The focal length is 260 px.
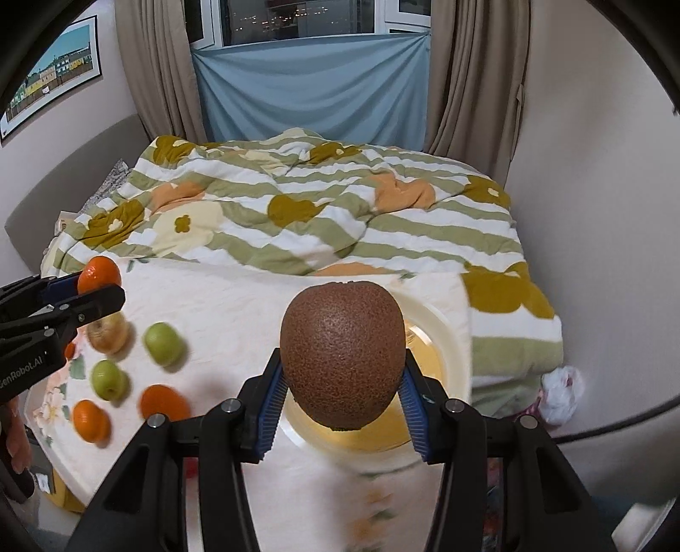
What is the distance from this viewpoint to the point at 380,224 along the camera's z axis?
728 mm

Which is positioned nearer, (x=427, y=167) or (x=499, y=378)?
(x=499, y=378)

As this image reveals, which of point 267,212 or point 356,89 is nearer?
point 267,212

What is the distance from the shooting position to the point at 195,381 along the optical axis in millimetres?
260

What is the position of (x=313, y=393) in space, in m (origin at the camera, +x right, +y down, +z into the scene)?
(-0.010, 0.038, 0.090)

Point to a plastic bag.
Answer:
[561,393]

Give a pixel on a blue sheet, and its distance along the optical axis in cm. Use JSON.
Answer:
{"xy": [315, 85], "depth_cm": 106.6}

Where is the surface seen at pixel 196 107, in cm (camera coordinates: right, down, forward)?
(-82.5, -104.7, 104.0)

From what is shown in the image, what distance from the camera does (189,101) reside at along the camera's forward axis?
38.67 inches

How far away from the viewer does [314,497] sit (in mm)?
188

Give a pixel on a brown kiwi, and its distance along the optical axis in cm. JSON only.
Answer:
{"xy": [342, 355], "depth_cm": 8.8}

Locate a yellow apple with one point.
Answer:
(109, 333)

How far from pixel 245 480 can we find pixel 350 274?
0.429 m

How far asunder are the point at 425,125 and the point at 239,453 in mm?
1520

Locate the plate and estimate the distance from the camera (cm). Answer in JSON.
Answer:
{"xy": [442, 336], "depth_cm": 26.7}

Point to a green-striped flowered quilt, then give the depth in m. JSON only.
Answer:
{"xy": [323, 212], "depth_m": 0.656}

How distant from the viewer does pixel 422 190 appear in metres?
0.777

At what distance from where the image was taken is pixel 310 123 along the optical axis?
124.8cm

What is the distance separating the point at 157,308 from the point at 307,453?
0.981 ft

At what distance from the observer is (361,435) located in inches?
8.75

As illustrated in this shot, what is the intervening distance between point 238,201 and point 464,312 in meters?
0.741

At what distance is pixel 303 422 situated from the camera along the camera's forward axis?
22.6 cm
